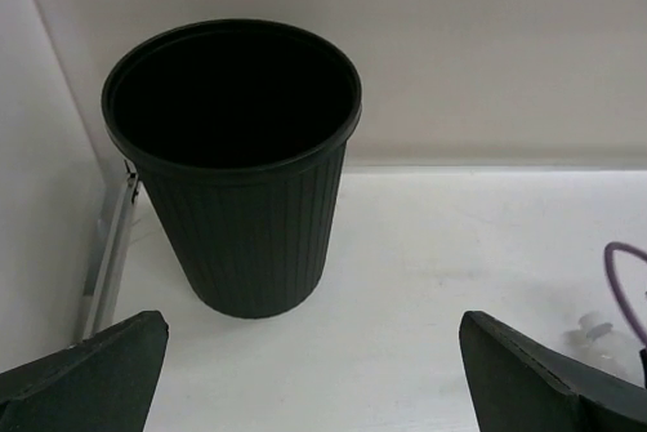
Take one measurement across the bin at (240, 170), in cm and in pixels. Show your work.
Real size ≈ 21.7 cm
Edge pixels: (155, 209), (361, 97)
Apparent size = √((361 − 155)² + (209 − 97)²) = 234 px
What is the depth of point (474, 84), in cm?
71.0
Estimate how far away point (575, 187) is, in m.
0.799
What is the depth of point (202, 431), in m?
0.545
